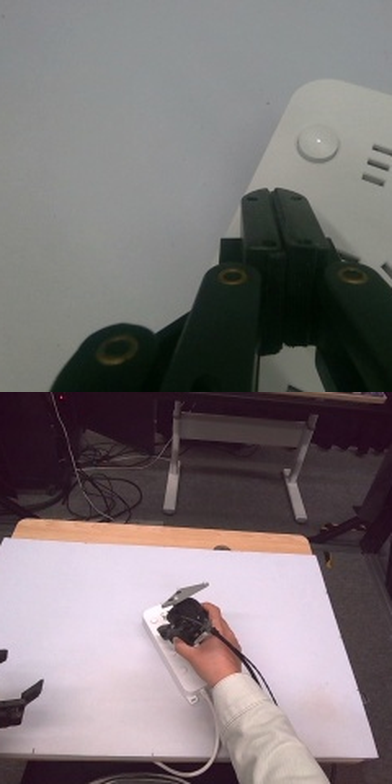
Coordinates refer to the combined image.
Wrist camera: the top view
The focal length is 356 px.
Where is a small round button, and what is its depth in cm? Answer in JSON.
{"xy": [317, 143], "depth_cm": 12.7}
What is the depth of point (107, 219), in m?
0.16
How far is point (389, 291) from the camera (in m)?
0.07
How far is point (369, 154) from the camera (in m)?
0.13
